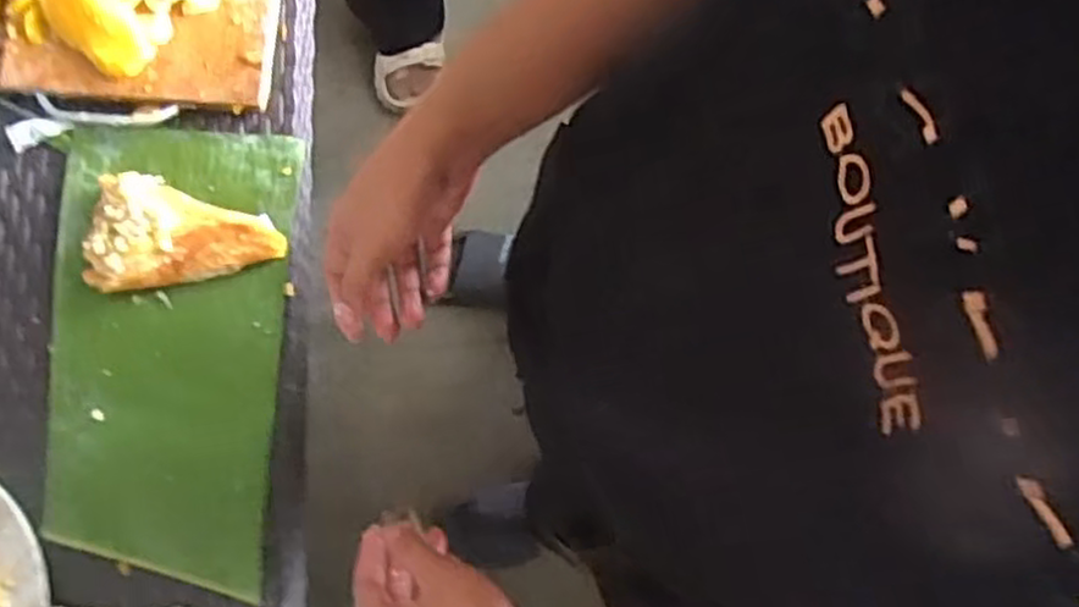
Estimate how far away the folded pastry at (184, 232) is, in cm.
65.7
